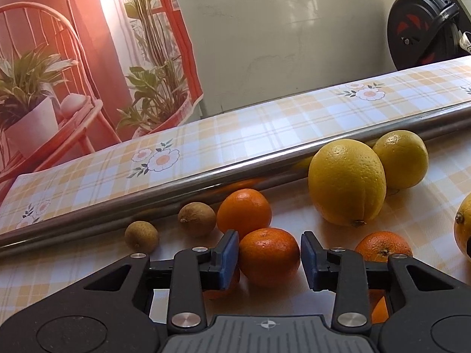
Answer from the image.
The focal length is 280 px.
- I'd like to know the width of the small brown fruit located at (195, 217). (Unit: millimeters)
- 26 mm
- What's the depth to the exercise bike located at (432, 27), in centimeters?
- 85.6 cm
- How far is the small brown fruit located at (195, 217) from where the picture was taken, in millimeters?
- 195 mm
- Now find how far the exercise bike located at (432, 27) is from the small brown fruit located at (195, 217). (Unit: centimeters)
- 112.0 cm
